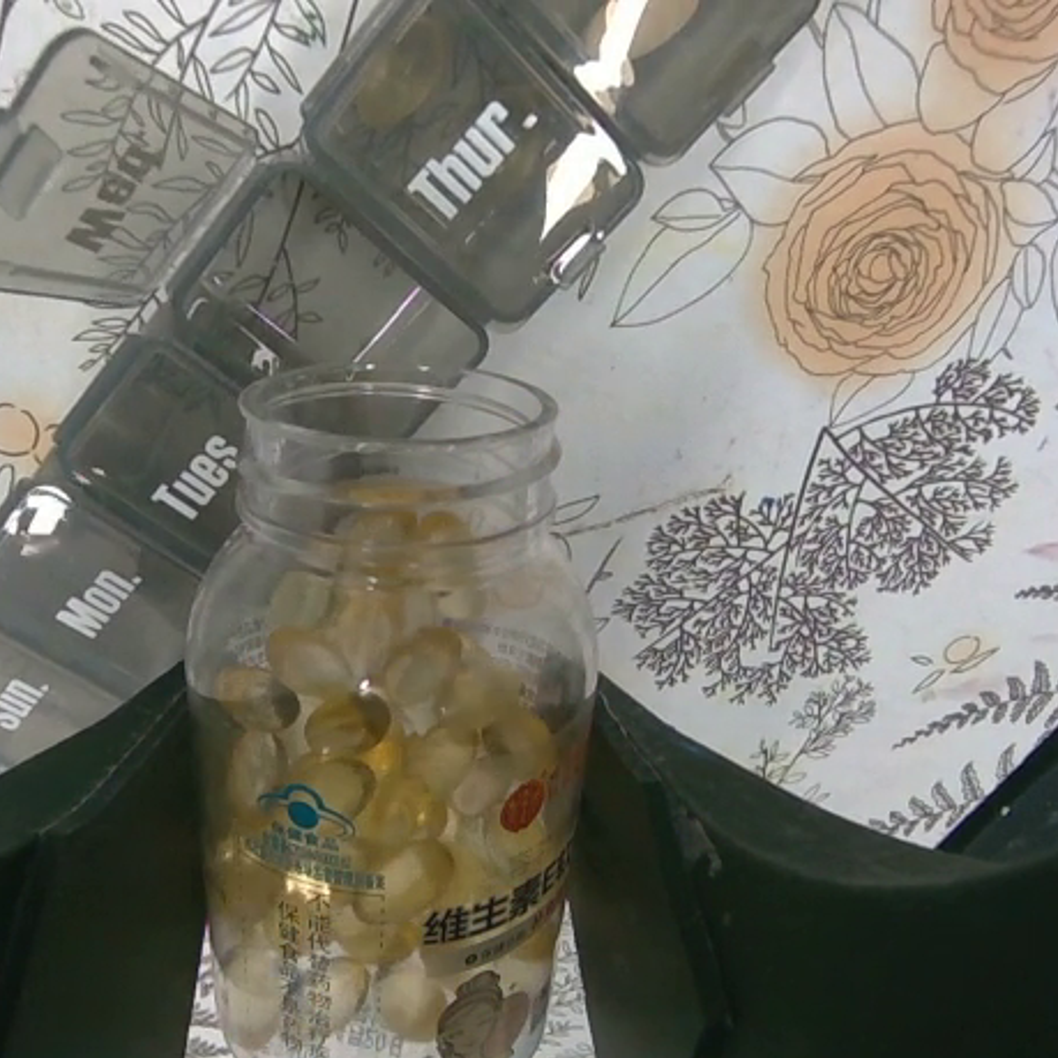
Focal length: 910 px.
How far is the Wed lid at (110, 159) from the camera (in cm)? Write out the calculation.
Actual span ≈ 3.8 cm
Edges: (27, 291), (164, 74)
Apparent span = √((164 − 27)² + (291 − 74)²) = 257 px
Depth = focal length × actual span / apparent span = 910 × 3.8 / 257 = 13.5 cm
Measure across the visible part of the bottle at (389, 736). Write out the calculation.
Actual span ≈ 4.6 cm
Edges: (197, 736), (586, 736)
Apparent span = 586 − 197 = 389 px
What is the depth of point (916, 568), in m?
0.18
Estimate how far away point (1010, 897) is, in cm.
4.0
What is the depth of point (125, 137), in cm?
12.9
